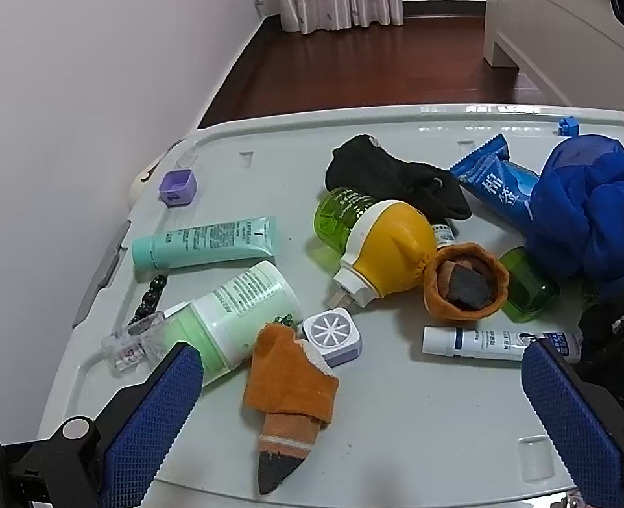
The spot at pixel (31, 136) sits 45.6 centimeters from the camera.
Weighing the cluttered pale plastic counter seen at (427, 439) against the spot at pixel (530, 86) for camera distance, the nearer is the cluttered pale plastic counter seen at (427, 439).
The camera is separated from the spot at pixel (615, 25) by 47.9 centimeters.
Between the spot at pixel (557, 416) and the spot at pixel (346, 4), the one that lies farther from the camera is the spot at pixel (346, 4).
